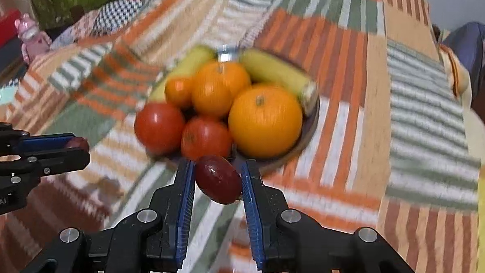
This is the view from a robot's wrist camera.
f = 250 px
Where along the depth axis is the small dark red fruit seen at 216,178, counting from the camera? 11.7 cm.
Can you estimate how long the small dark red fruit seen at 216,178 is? About 2.7 cm, I think.
